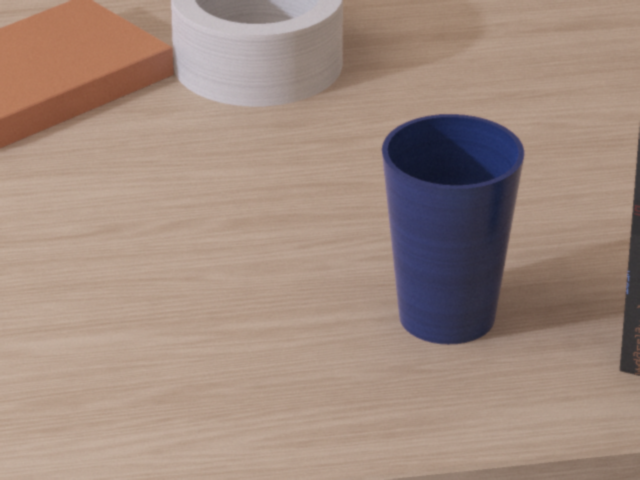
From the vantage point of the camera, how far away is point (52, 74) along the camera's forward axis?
5.069 feet

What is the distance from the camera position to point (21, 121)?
4.973 feet

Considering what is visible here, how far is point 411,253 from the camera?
132.6 cm

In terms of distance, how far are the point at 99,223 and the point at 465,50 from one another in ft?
0.940

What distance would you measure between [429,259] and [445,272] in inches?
0.43

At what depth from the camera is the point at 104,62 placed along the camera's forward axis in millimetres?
1557

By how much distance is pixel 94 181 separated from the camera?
4.874ft

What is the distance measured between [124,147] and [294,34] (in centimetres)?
12.0

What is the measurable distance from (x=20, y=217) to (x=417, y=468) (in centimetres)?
30.7

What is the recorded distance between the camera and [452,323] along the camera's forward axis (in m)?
1.346

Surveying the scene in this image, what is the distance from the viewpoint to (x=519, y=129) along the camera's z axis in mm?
1534

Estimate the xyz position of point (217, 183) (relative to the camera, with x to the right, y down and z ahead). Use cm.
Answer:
(-5.8, -3.2, 148.4)

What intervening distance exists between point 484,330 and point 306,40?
26.1 cm

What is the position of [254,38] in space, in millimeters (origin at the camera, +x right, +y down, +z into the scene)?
(-38, -117, 1530)

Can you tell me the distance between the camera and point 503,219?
1318 millimetres

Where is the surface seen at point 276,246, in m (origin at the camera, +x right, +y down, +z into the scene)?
(-0.024, 0.004, 1.431)

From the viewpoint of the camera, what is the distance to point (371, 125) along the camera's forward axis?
1.537 metres

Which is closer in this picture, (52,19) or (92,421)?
(92,421)

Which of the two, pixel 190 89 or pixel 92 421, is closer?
pixel 92 421

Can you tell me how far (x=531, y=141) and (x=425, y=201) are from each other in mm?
237

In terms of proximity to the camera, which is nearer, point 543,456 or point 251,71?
point 543,456
